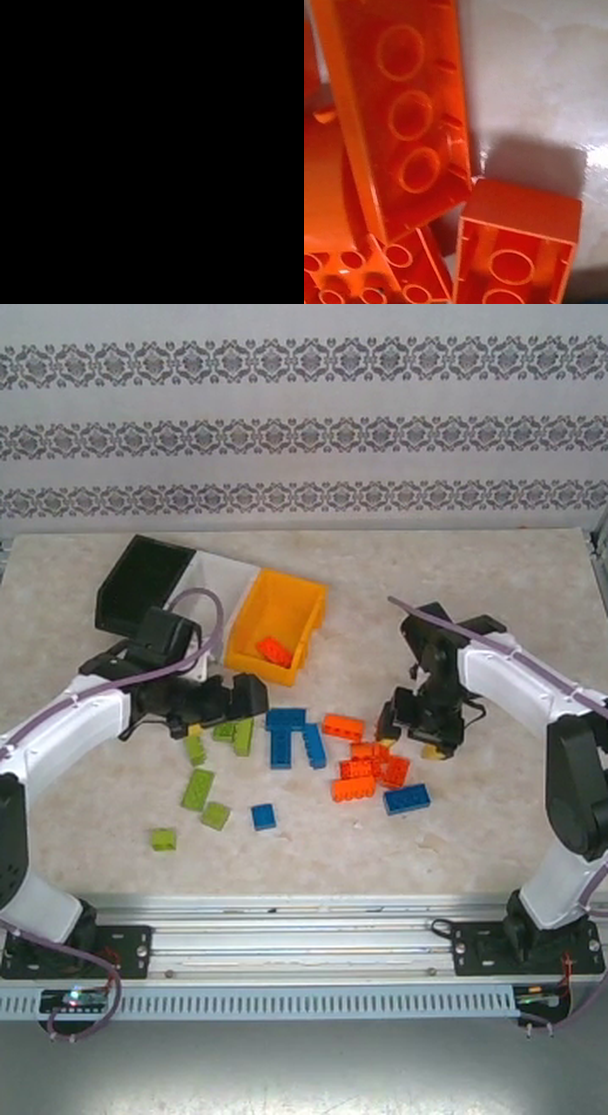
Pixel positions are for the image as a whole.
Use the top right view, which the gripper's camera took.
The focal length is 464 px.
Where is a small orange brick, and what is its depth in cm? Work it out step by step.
Position in the image: (512, 264)
Opposite edges: (457, 253), (568, 279)
Apparent span = √((568 - 457)² + (279 - 253)²) = 114 px
Actual span ≈ 3.1 cm
Depth = focal length · actual span / apparent span = 464 · 3.1 / 114 = 12.6 cm
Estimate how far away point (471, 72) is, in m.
0.125
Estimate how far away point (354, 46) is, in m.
0.097
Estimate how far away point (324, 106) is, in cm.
13.8
